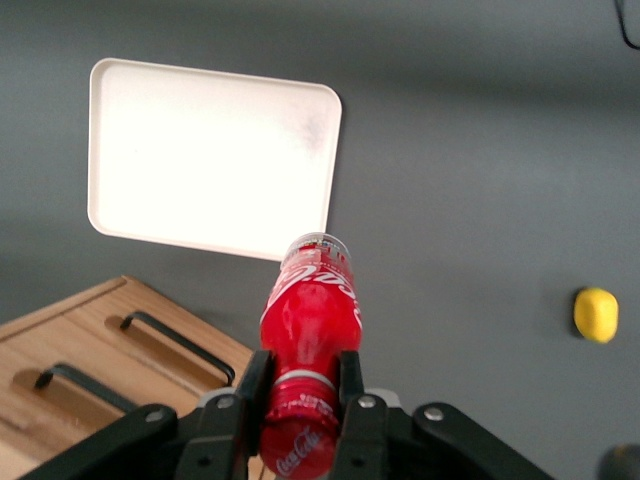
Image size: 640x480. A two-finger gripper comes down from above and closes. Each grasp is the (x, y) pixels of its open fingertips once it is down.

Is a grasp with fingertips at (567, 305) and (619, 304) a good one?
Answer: Yes

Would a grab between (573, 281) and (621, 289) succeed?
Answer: No

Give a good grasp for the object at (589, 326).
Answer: [[564, 318], [620, 311]]

